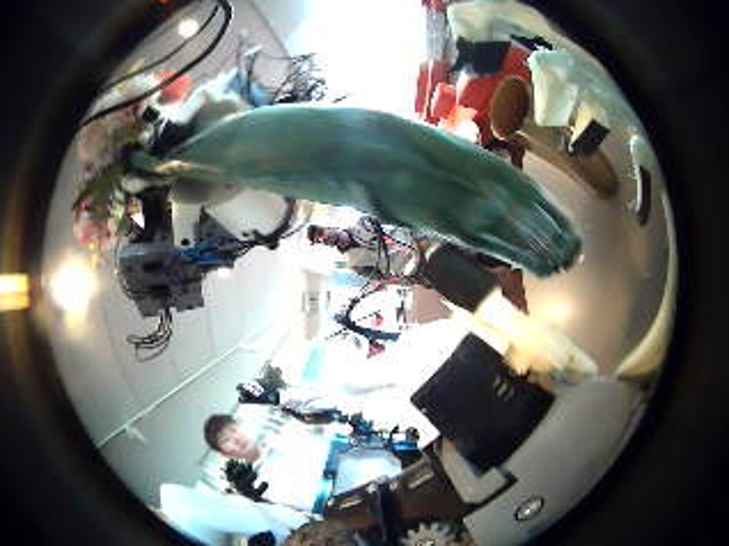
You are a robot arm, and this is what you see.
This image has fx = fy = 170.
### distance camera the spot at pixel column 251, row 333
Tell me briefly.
2.22 meters.

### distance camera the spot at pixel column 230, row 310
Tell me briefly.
1.76 meters.

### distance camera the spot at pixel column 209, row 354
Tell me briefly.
1.39 meters.

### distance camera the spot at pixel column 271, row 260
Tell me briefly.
2.56 meters.

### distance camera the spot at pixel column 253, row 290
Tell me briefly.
2.20 meters.

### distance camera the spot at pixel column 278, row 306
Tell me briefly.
2.94 meters.

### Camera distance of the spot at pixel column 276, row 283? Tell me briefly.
2.77 meters or so.

